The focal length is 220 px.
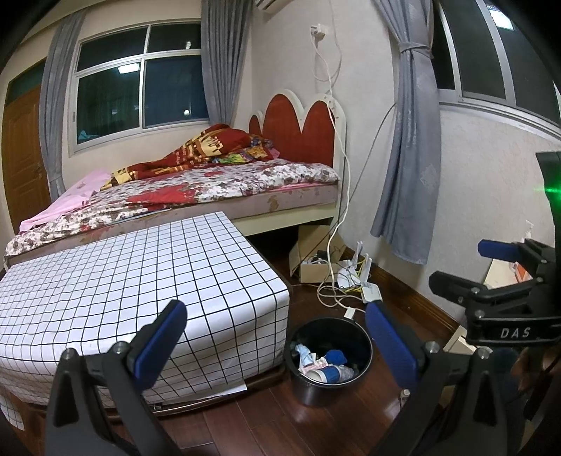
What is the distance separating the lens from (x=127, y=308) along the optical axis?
0.354 m

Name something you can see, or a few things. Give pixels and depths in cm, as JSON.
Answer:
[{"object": "white black-grid cloth", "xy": [122, 280], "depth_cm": 43.8}, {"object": "black round trash bin", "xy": [364, 345], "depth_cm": 52.8}]

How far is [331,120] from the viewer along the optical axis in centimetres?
109.1

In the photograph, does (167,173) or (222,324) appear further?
(167,173)

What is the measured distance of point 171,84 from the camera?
165.8 centimetres

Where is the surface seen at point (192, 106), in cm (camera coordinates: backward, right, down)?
(-189.2, -88.9, -144.3)

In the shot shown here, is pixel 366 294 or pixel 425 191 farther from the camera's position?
pixel 366 294

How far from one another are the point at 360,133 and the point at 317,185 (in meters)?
0.389

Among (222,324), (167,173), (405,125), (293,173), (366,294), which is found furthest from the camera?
(167,173)

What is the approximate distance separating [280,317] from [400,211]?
2.097ft

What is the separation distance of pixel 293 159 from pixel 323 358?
134.7cm

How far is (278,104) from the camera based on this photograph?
153.4 centimetres

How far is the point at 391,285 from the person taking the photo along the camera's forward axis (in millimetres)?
1008

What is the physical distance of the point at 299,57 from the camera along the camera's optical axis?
120.0 centimetres

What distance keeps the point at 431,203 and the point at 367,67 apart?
0.802 metres

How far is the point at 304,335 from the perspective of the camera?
0.603m

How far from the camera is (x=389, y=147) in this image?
87.2 cm

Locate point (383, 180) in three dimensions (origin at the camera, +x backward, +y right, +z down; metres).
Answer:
(-0.963, 0.553, -0.302)
